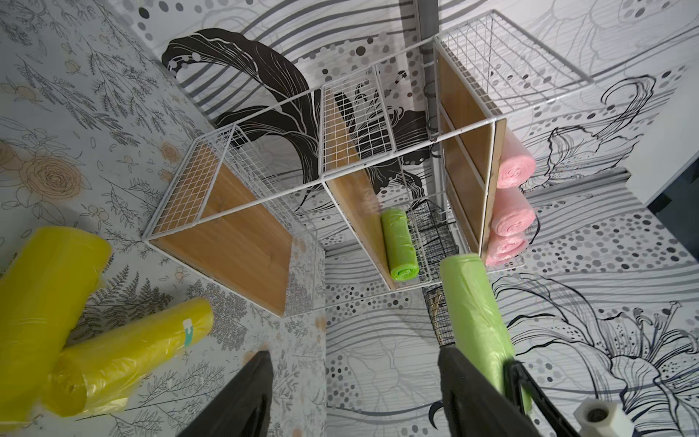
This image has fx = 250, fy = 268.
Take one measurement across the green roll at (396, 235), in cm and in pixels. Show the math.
Real size ~ 14.0 cm
Edge pixels: (391, 208), (406, 280)
Size in the image = sqrt((406 - 391)**2 + (280 - 208)**2) = 74 px
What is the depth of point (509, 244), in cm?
36.0
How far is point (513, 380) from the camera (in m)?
0.21
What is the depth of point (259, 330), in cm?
45.4
